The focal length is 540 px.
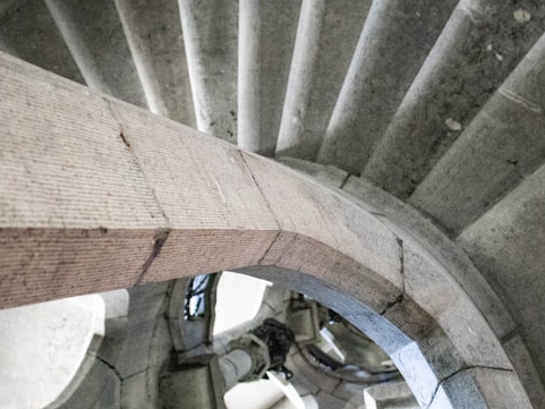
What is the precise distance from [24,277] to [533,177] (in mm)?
2126

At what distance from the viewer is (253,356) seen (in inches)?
261

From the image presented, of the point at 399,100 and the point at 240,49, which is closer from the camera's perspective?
the point at 399,100

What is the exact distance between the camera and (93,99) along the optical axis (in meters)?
1.25

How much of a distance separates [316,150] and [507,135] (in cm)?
102

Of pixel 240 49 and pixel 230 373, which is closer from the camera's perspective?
pixel 240 49

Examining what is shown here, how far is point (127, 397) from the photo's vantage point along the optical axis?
4392mm

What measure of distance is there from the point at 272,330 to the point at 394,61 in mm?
5138

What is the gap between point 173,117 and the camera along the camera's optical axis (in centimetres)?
375

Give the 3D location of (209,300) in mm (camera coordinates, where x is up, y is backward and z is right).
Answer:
(-913, -5208, -573)

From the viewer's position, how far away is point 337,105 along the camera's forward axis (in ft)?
9.45

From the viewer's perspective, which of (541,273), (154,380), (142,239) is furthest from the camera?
(154,380)

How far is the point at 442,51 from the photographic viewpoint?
8.33 ft

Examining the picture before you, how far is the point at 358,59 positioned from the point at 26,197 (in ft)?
7.00

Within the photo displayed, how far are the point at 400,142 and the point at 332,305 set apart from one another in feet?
3.05

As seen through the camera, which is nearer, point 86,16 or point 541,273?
point 541,273

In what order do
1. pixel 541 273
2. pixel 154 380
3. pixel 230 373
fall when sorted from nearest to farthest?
pixel 541 273 < pixel 154 380 < pixel 230 373

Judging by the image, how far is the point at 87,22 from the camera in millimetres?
3919

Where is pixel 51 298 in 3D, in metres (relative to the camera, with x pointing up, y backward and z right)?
(-0.17, -1.03, -0.39)

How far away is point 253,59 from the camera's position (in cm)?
318

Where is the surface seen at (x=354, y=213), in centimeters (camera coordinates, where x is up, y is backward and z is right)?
(-4, -219, 35)

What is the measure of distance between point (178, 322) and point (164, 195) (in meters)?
3.75

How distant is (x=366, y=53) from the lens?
8.94 feet
